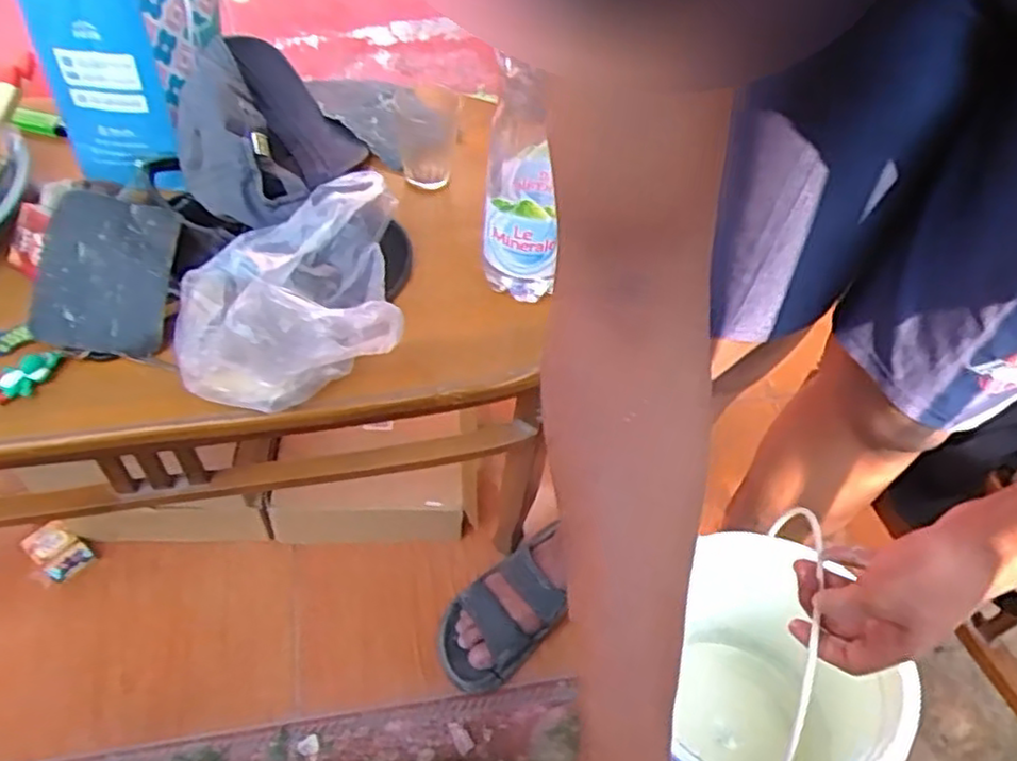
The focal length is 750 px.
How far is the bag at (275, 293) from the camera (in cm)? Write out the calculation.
Opposite edges: (173, 338), (396, 205)
True span ≈ 20.8 cm
Span in pixels = sqrt((396 - 173)^2 + (338 - 205)^2) = 260 px
Depth = focal length * true span / span in pixels = 750 * 20.8 / 260 = 60.0 cm
